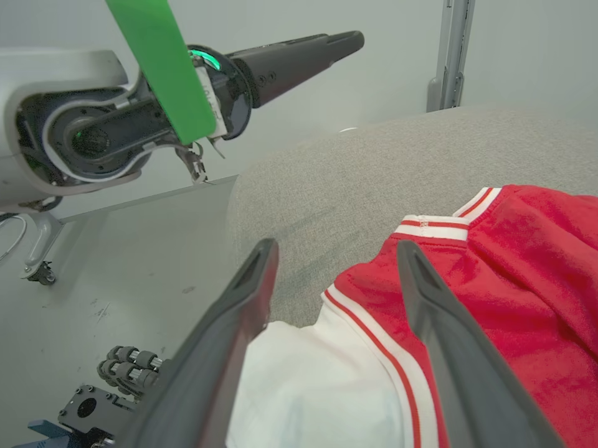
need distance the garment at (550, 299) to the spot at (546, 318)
It's about 1.1 cm.
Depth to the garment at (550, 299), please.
Somewhere near 16.5 cm.
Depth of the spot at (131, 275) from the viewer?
It's about 69.5 cm away.
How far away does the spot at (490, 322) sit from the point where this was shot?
About 17.6 cm from the camera.
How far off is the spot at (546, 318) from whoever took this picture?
It's roughly 16.4 cm from the lens.
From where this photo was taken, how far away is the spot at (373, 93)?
89.5 cm from the camera.
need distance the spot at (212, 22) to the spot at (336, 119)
Looks like 40.5 cm.
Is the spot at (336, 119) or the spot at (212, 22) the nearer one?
Looks like the spot at (212, 22).
